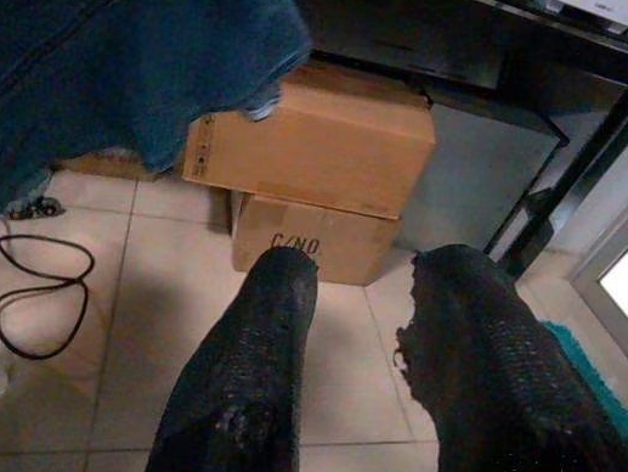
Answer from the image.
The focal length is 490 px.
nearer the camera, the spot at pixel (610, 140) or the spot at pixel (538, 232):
spot at pixel (610, 140)
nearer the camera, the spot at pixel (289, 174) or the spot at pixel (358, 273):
spot at pixel (289, 174)
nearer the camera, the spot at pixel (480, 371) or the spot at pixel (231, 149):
spot at pixel (480, 371)
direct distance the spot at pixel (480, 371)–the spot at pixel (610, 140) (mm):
1091
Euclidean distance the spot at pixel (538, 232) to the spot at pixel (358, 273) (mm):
442
